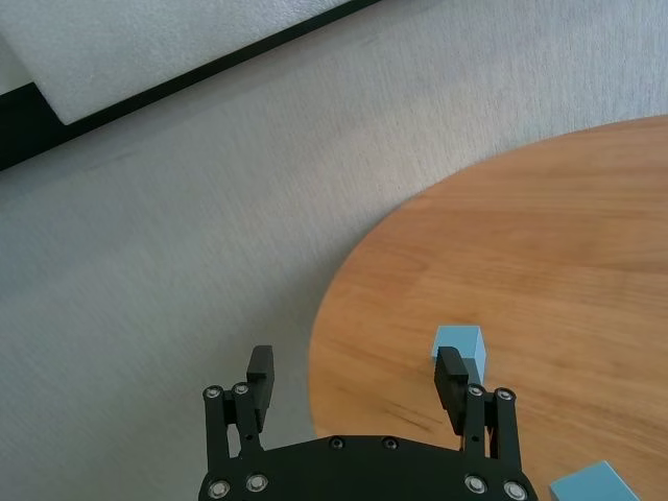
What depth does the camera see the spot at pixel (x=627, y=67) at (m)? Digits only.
0.609
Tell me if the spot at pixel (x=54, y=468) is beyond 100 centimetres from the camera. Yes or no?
No
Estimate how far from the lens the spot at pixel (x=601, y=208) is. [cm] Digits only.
39.9
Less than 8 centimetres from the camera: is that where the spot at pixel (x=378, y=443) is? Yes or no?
No
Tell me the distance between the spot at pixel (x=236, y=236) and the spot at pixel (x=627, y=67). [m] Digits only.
0.628
